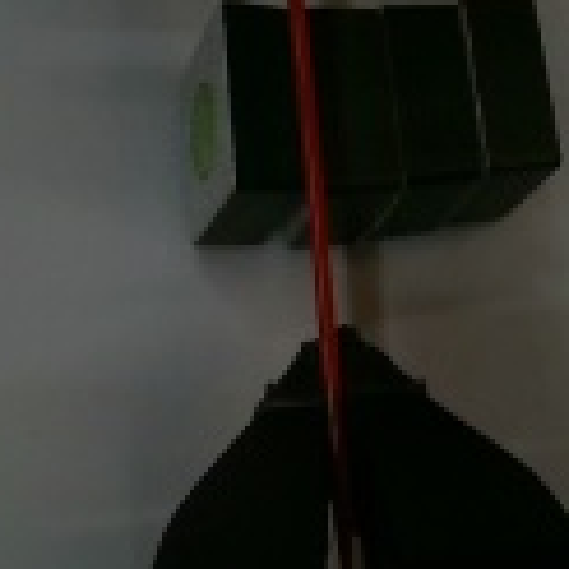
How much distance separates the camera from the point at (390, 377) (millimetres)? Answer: 118 mm.
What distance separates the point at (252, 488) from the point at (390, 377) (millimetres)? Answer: 34 mm.
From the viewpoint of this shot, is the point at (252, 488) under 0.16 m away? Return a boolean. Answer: True
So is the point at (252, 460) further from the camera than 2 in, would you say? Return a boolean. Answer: True
